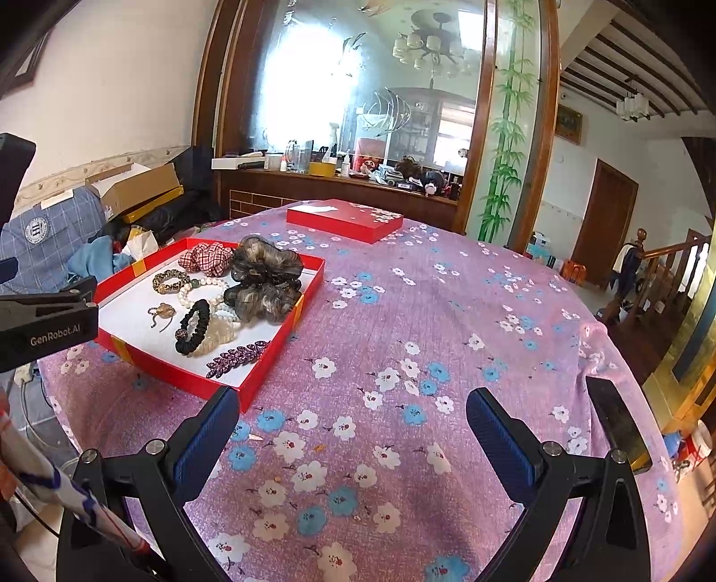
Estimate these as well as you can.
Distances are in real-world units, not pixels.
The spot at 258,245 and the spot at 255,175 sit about 41.0 in from each other.
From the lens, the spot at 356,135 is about 41.3 in away.
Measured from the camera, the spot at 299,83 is 40.5 in away.
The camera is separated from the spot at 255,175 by 43.5 in.
